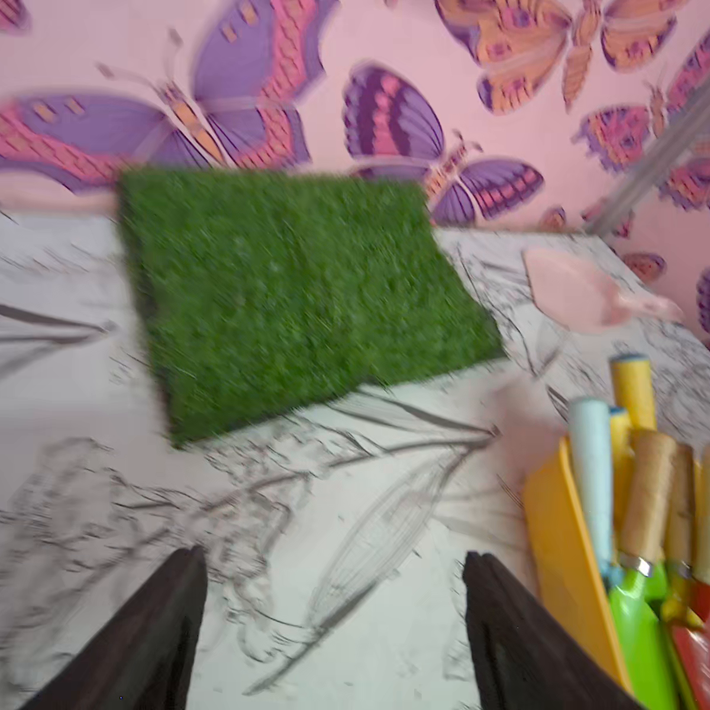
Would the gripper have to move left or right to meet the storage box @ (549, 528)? right
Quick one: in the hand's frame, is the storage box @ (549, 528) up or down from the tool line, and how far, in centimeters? down: 14 centimeters
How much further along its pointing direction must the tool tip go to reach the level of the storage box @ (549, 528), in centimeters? 13 centimeters
